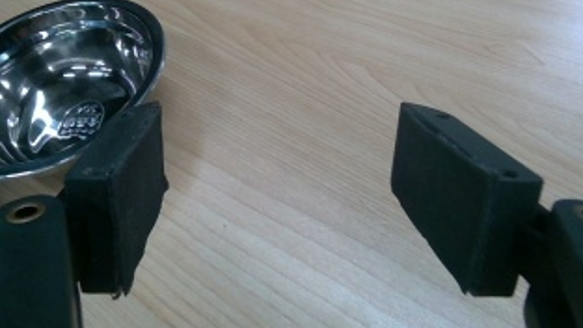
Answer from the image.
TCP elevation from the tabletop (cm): 9.5
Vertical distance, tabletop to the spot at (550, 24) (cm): 0.0
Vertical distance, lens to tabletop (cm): 18.5
